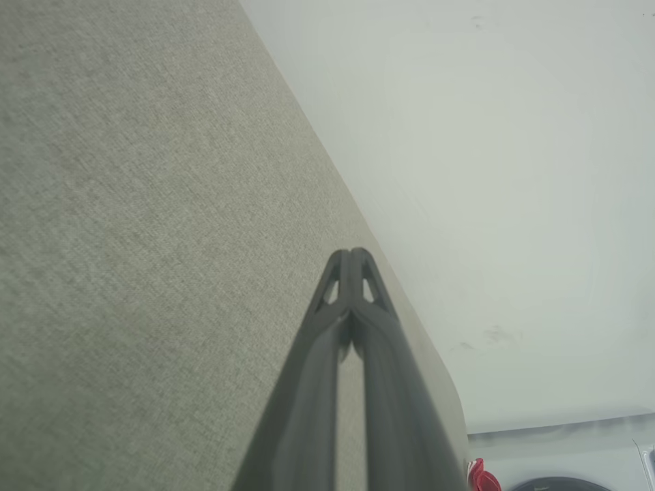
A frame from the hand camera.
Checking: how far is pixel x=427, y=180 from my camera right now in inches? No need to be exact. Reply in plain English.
Judging by eye, pixel x=427, y=180 is 25 inches from the camera.
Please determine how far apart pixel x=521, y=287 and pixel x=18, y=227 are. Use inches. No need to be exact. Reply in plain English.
A straight line from pixel x=521, y=287 to pixel x=18, y=227 would be 33 inches long.
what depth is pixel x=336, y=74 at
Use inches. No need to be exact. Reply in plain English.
Looking through the camera, pixel x=336, y=74 is about 22 inches away.
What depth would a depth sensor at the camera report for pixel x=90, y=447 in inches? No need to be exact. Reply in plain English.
From the viewpoint of this photo, pixel x=90, y=447 is 5 inches away.
